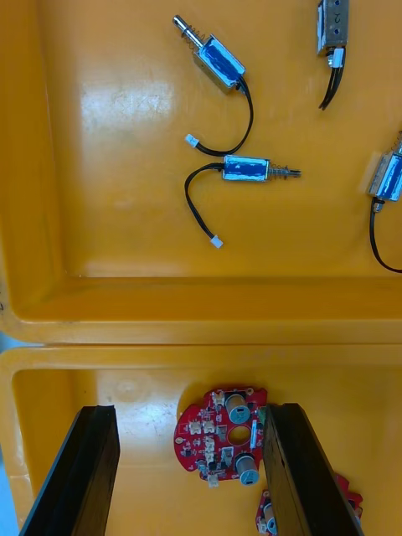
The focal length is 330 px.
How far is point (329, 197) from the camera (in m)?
0.230
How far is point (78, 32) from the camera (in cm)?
20.7
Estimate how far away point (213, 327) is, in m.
0.186
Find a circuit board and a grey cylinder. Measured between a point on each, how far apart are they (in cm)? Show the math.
Circuit board: pixel (207, 440), depth ≈ 26.2 cm
Grey cylinder: pixel (238, 410), depth ≈ 24.2 cm
Offset in the image plane ≈ 3.9 cm
Depth offset = 26.2 - 24.2 = 2.0 cm
Distance = √(offset in the image plane² + depth offset²) = √(3.9² + 2.0²) = 4.4 cm
